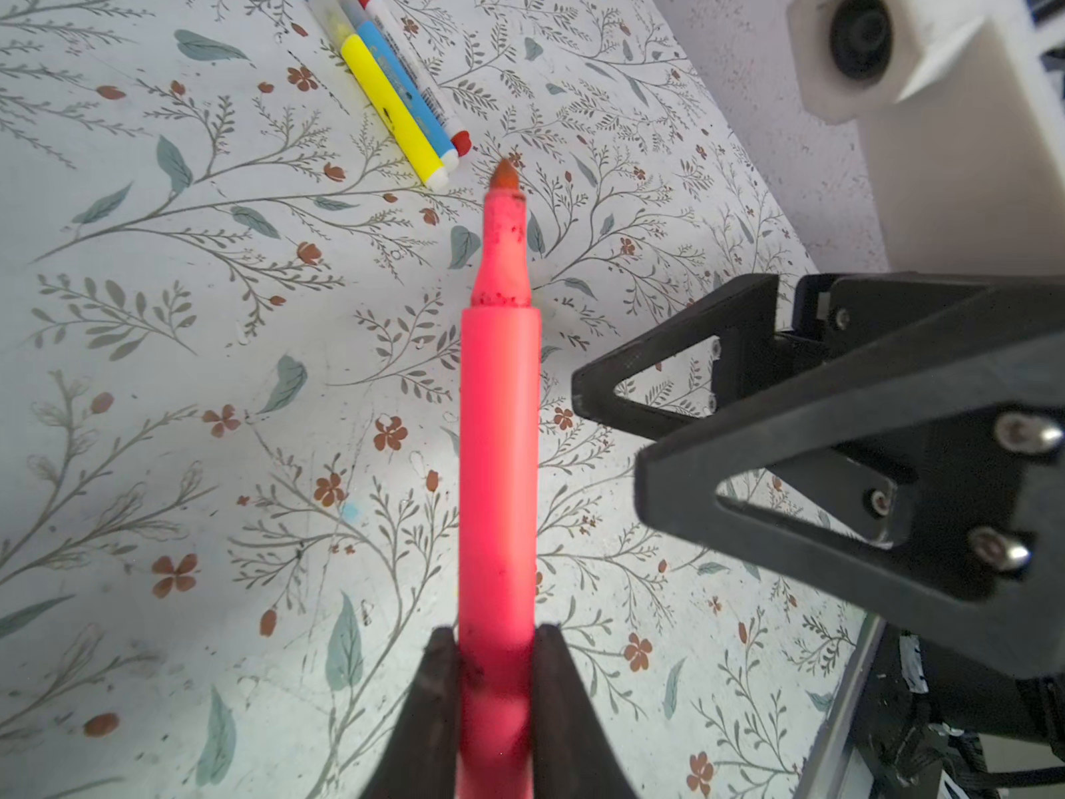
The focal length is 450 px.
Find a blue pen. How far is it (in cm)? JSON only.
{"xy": [371, 42], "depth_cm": 27.4}
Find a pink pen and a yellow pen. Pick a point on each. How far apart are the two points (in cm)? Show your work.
Pink pen: pixel (500, 320), depth ≈ 7.9 cm
Yellow pen: pixel (398, 120), depth ≈ 26.7 cm
Offset across the image ≈ 15.3 cm
Depth offset = 26.7 − 7.9 = 18.8 cm
Total distance = √(offset across the image² + depth offset²) = √(15.3² + 18.8²) = 24.2 cm
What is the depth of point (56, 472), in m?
0.153
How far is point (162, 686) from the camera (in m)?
0.149
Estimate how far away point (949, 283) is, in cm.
9.9
